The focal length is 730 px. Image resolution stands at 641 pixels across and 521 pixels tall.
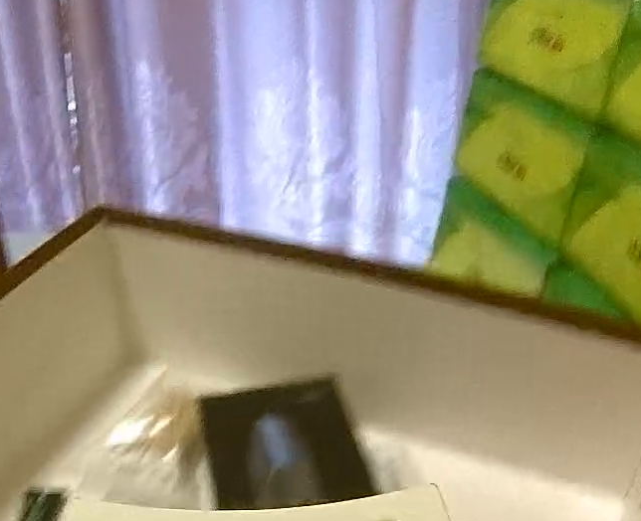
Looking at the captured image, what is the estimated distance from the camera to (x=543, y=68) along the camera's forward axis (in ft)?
1.457

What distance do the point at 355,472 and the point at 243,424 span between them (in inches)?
2.62

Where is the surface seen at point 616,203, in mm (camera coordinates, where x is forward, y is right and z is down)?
(393, 165, -36)

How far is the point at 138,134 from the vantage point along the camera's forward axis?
147.0 centimetres

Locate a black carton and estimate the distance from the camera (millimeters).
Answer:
(281, 444), 366 millimeters

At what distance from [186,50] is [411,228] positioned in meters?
0.569

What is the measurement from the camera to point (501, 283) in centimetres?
48.9

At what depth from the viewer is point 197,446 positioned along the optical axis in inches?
15.93

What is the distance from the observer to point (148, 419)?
0.429 meters

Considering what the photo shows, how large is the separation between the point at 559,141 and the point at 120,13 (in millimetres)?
1145

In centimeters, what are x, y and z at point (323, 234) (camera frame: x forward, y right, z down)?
(155.5, 0.8, -5.5)

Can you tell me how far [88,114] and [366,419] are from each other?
1.182 meters

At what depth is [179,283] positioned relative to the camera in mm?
442

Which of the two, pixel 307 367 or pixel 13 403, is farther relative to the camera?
pixel 307 367

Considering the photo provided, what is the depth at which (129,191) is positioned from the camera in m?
1.538

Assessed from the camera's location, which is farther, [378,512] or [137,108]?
[137,108]

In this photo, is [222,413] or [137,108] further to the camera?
[137,108]

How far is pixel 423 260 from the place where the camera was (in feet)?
4.988

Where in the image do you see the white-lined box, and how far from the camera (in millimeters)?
[465, 365], 385 millimeters
